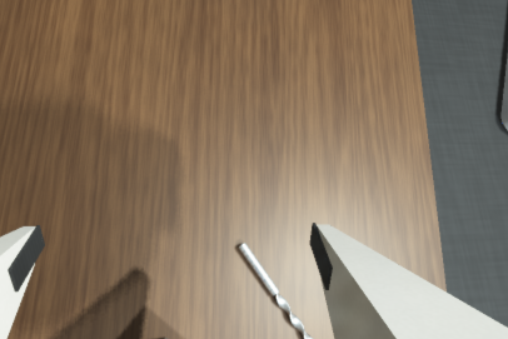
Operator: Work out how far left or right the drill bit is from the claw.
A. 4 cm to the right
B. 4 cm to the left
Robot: A
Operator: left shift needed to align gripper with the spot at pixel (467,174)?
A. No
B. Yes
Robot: A
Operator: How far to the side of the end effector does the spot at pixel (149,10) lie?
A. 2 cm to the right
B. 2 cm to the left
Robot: B
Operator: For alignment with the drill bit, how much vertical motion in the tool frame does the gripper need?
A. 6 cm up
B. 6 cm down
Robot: B
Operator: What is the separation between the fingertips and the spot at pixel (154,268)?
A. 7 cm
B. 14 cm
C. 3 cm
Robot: A
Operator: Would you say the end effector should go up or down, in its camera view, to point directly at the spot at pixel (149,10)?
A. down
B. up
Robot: B
